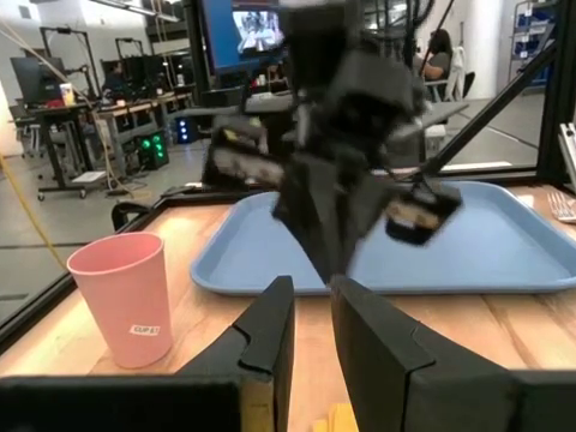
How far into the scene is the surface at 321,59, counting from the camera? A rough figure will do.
28 centimetres
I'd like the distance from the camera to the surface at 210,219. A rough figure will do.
73 centimetres
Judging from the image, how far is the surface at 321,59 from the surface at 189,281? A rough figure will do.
34 centimetres
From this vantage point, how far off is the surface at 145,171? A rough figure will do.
473 centimetres
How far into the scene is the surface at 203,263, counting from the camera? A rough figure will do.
51 centimetres
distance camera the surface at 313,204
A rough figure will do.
25 centimetres
